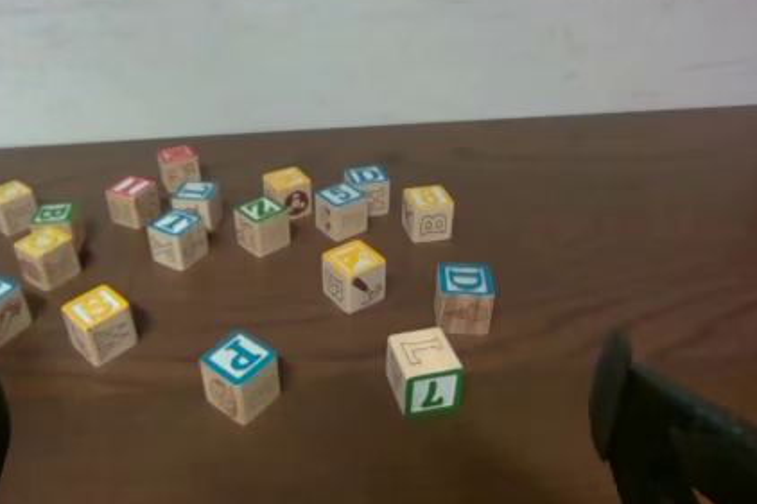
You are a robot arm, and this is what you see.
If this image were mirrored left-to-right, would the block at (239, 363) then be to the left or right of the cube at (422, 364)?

right

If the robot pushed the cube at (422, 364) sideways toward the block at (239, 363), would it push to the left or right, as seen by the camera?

left

